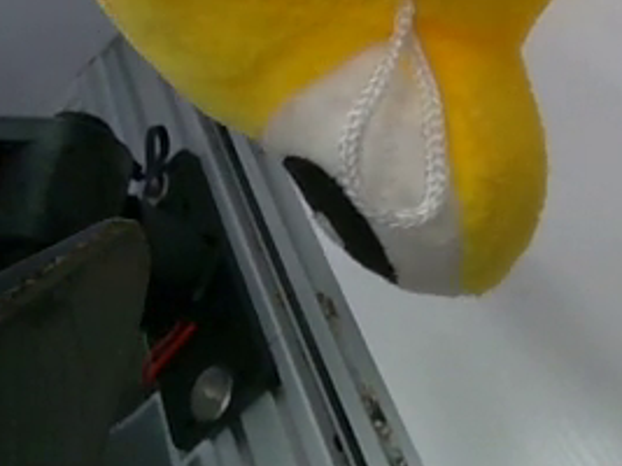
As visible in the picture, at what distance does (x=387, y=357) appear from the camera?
448 mm

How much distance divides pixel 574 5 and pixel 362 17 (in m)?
0.377

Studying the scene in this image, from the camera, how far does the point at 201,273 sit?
0.540 metres

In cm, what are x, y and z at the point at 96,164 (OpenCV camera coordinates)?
(-10.5, -3.5, 47.6)

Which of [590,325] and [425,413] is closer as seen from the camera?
[590,325]

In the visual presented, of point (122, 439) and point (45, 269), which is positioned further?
point (122, 439)

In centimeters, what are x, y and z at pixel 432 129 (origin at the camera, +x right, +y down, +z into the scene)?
(1.5, -1.3, 11.3)

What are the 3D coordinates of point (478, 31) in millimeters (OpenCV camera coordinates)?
(21, -25, 112)

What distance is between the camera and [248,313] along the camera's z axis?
51.1 cm

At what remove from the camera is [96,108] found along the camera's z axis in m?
0.743

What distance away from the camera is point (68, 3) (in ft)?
2.468

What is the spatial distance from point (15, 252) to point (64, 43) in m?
0.358

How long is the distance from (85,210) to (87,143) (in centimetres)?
3.4

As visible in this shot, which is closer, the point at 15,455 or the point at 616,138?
the point at 15,455

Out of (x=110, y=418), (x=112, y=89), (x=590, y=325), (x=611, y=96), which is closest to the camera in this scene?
(x=110, y=418)

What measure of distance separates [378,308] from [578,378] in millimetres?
118

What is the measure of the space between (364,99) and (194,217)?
18.04 inches

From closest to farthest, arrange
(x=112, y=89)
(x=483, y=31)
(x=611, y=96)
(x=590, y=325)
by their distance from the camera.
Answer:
(x=483, y=31) < (x=590, y=325) < (x=611, y=96) < (x=112, y=89)

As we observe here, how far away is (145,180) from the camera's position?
0.613m

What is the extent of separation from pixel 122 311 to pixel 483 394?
286 millimetres

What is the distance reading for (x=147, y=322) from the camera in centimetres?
54.7

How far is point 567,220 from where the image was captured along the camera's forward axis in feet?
1.342

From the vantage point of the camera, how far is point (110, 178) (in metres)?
0.482
